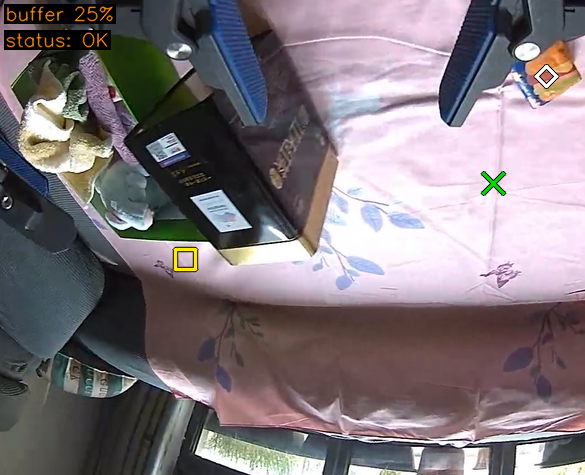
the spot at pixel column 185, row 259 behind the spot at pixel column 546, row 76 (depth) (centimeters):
42.8
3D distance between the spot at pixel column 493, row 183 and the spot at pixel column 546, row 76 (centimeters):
14.2
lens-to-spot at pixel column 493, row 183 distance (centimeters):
30.6
